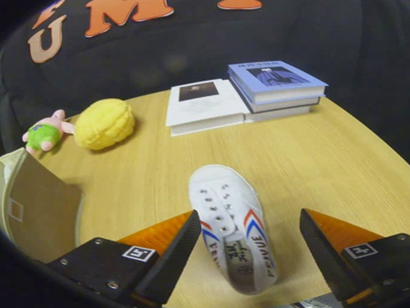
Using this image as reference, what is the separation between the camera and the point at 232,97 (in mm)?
456

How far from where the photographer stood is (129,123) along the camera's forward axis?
414mm

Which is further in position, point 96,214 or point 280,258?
point 96,214

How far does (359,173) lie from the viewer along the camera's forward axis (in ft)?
0.774

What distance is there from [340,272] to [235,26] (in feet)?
2.638

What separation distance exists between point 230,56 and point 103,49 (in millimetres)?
522

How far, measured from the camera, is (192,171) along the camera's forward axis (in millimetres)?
326

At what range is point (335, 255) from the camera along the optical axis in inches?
2.64

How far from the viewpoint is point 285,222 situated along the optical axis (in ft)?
0.726

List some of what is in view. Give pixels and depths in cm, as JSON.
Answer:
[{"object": "white shoe", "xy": [232, 223], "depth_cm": 18.5}]

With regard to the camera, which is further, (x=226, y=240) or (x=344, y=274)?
(x=226, y=240)

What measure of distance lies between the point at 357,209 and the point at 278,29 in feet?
2.526

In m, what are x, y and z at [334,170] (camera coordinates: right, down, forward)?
(0.199, 0.032, 0.256)

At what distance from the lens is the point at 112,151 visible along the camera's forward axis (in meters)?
0.424

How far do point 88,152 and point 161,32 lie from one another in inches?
20.82

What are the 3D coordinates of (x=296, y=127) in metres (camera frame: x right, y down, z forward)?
(0.183, -0.063, 0.358)

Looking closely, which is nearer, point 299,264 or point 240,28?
point 299,264

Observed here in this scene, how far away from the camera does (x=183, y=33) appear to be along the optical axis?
589 mm
